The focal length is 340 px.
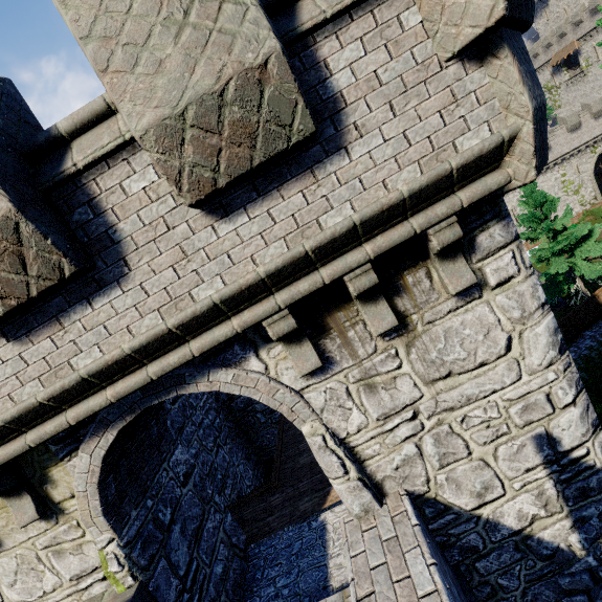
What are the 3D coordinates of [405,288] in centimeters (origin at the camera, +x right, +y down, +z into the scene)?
(124, -15, 392)

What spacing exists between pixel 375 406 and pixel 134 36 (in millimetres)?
4319

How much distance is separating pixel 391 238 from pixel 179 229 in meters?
2.12

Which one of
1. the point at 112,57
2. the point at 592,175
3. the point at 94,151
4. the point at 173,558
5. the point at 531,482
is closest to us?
the point at 112,57

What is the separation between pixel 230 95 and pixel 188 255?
4.86 ft

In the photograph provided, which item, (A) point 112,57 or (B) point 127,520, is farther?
(B) point 127,520

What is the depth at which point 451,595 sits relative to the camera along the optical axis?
122 inches

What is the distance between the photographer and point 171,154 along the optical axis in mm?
2819

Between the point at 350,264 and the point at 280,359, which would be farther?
the point at 280,359

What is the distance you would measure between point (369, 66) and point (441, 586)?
492cm

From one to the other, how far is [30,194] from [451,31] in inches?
157

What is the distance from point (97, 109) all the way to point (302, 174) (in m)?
1.97

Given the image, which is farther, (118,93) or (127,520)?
(127,520)

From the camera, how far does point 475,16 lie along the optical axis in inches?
108

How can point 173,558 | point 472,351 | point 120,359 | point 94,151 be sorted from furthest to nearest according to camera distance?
point 173,558 > point 472,351 > point 120,359 > point 94,151

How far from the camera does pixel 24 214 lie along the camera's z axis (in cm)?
285

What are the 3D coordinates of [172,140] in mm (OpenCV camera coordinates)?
(-1052, -1313, 2773)

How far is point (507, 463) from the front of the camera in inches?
171

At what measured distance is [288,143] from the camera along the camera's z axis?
2938mm

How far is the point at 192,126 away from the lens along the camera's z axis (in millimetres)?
2746

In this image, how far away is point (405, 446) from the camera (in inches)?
169

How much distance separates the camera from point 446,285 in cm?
378

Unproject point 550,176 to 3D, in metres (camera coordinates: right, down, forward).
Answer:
(29.78, -14.85, 39.08)
